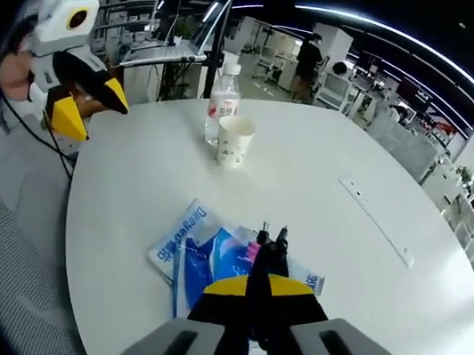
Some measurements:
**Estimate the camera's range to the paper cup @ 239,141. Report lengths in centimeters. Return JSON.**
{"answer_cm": 31}

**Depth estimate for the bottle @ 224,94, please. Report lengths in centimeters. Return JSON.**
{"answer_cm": 32}

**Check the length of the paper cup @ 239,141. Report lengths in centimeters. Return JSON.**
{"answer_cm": 10}

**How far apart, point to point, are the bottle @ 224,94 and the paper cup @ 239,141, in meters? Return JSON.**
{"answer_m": 0.10}

